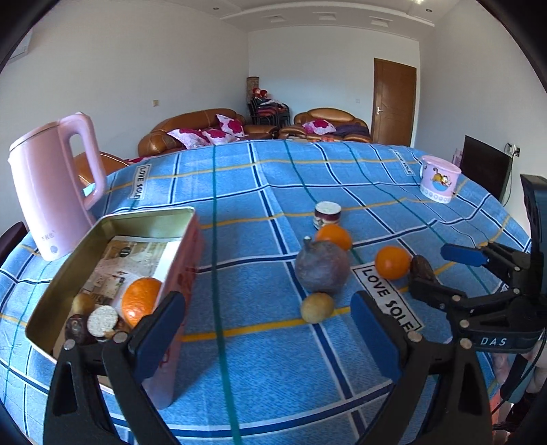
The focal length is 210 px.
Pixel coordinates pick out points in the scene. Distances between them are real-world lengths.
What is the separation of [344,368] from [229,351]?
0.284 feet

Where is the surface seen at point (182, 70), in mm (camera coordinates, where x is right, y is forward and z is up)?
(-1226, 2126, 2354)

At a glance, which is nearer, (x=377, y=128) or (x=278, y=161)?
(x=278, y=161)

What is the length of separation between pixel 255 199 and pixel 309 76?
4.301 m

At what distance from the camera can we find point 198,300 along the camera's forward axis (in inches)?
7.00

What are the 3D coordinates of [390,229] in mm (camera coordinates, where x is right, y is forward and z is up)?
(173, 257, 6)

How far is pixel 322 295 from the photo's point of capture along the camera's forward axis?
0.516 ft

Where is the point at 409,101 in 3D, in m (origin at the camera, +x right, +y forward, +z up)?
(2.790, 2.786, 2.604)

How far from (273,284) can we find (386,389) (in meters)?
0.137

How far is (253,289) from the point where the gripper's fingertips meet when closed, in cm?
6.0

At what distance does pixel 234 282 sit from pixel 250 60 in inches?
194.79

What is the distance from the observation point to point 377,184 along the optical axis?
1.239ft

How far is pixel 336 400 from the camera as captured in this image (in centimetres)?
10.1

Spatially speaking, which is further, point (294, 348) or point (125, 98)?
point (125, 98)

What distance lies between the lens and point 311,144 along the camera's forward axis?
0.442m

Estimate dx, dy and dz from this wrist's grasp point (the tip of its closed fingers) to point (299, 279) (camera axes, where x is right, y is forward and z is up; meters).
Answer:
(0.028, 0.044, -0.004)

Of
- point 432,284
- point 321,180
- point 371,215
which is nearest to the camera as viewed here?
point 432,284

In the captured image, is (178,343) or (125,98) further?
(125,98)

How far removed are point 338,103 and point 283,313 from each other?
14.279 feet

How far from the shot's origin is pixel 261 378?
0.119m

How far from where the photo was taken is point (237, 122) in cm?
290.3

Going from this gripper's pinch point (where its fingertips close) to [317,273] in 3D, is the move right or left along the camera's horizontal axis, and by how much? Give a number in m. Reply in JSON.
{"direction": "right", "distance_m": 0.040}

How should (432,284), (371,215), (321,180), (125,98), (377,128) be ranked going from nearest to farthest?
(432,284) → (371,215) → (321,180) → (125,98) → (377,128)

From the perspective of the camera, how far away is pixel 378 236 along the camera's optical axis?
0.248 metres

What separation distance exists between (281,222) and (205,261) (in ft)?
0.362

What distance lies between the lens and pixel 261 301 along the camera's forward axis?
17.5 centimetres

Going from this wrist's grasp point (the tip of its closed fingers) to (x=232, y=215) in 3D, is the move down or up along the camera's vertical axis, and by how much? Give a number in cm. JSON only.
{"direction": "up", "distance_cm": 6.1}
